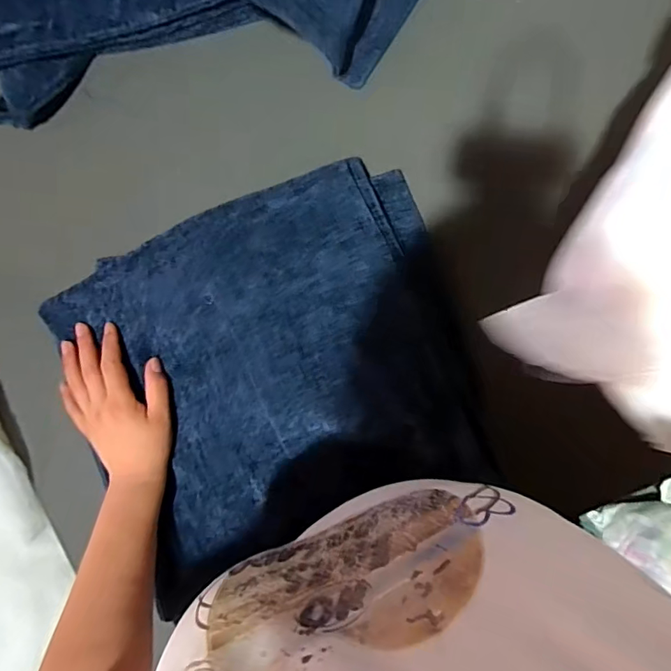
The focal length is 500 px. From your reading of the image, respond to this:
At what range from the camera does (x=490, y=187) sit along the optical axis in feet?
1.644

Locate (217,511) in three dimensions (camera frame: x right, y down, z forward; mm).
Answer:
(-125, 185, 525)

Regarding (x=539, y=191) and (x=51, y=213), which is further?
(x=51, y=213)

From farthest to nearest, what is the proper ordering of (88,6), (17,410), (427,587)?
1. (17,410)
2. (88,6)
3. (427,587)

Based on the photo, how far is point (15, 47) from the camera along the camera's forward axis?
0.495m

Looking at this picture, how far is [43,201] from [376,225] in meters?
0.410

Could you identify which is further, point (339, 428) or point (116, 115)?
point (116, 115)

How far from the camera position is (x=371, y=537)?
0.304 meters

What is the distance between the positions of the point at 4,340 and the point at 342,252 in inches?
17.07

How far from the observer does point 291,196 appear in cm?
48.3

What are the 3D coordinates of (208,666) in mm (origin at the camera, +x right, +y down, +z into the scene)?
(-69, 179, 270)

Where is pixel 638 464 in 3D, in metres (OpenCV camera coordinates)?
(0.308, 0.131, 0.506)

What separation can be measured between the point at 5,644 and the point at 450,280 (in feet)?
2.362

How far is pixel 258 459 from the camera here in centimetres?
51.6

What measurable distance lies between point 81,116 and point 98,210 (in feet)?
0.397

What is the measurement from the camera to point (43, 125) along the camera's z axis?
56.5cm

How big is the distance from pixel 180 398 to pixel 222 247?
6.64 inches

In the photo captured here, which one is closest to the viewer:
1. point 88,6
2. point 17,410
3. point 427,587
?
point 427,587

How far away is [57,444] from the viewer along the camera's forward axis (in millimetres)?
590

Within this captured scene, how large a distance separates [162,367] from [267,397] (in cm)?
12.4

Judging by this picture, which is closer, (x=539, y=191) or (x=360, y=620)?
(x=360, y=620)

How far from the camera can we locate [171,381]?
53.0cm

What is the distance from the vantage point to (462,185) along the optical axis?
50.0 centimetres
